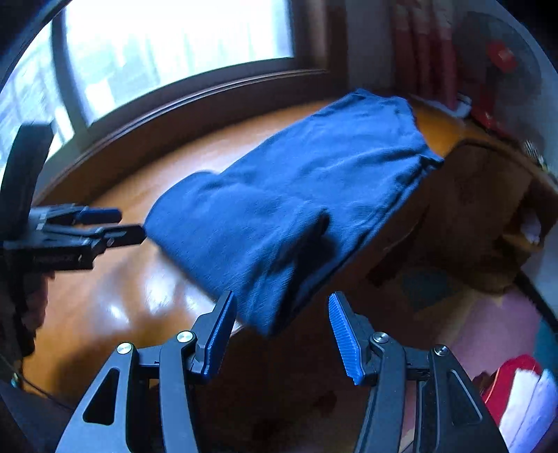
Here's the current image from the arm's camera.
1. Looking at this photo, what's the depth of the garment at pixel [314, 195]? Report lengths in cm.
21.9cm.
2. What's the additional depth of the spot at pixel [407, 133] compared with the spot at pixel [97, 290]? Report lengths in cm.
13.8cm.
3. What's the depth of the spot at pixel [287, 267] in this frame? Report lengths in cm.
14.1cm.
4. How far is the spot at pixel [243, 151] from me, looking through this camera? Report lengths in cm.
30.4cm.
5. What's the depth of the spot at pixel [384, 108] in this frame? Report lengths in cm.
38.8cm.
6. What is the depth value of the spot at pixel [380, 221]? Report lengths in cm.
18.7cm.
